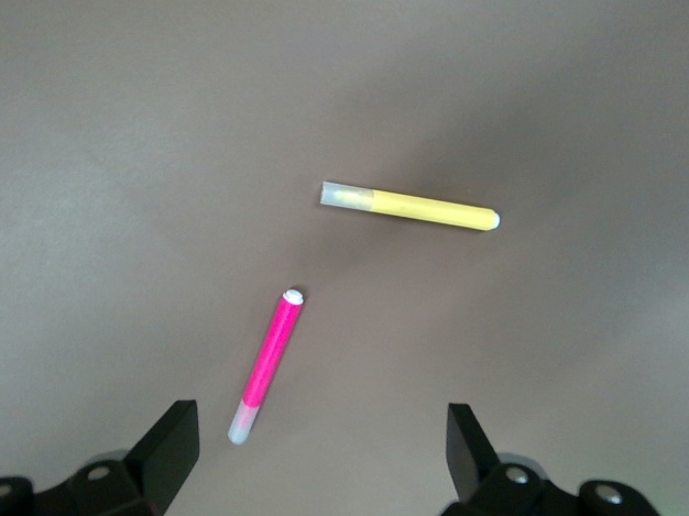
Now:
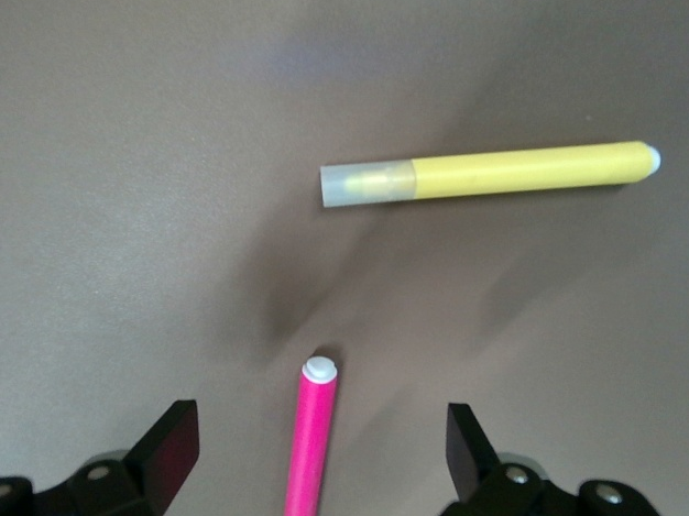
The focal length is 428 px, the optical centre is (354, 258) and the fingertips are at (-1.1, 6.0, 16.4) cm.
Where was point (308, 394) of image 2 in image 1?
[284, 307]
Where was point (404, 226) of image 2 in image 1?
[361, 224]
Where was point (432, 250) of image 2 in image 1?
[373, 242]
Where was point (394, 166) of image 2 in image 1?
[363, 191]
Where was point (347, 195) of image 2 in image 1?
[334, 200]
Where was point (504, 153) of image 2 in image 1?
[421, 198]
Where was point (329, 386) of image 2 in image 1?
[297, 307]
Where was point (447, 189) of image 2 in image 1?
[388, 210]
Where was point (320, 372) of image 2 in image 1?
[294, 297]
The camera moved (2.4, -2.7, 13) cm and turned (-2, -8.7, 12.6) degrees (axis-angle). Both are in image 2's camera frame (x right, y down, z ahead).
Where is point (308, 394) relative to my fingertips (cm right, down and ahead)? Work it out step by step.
In image 1: (284, 307)
Lens distortion: small
Without the rotation = (284, 307) rotated by (2, 8.7, -12.6) degrees = (360, 298)
Disparity in y = 298 - 394 = -96 px
Pixels from centre = 298 - 258 = 40 px
Depth = (focal length * move down - pixels from centre * move ahead) / disparity = (428 * (-2.7) - 40 * 13) / (-96) = (-1155.6 - 520) / (-96) = -1675.6 / (-96) = 17.5 cm
Right of the camera = (x - centre x) * depth / focal length = (308 - 354) * 17.5 / 428 = -1.9 cm
Down from the camera = (y - centre y) * depth / focal length = (394 - 258) * 17.5 / 428 = 5.6 cm
Offset = (right, down, depth) - fingertips = (-1.9, 5.6, 17.5) - (-1.1, 6.0, 16.4) = (-0.8, -0.4, 1.1) cm
Between the fingers? maybe
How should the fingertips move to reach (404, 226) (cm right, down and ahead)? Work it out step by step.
In image 1: (361, 224)
Lens distortion: small
Without the rotation = (361, 224) rotated by (2, 8.7, -12.6) degrees = (417, 201)
Disparity in y = 201 - 226 = -25 px
Pixels from centre = 201 - 258 = -57 px
Depth = (focal length * move down - pixels from centre * move ahead) / disparity = (428 * (-2.7) - (-57) * 13) / (-25) = (-1155.6 - (-741)) / (-25) = -414.6 / (-25) = 16.6 cm
Right of the camera = (x - centre x) * depth / focal length = (404 - 354) * 16.6 / 428 = 1.9 cm
Down from the camera = (y - centre y) * depth / focal length = (226 - 258) * 16.6 / 428 = -1.2 cm
Offset = (right, down, depth) - fingertips = (1.9, -1.2, 16.6) - (-1.1, 6.0, 16.4) = (3.0, -7.2, 0.2) cm
Between the fingers? no
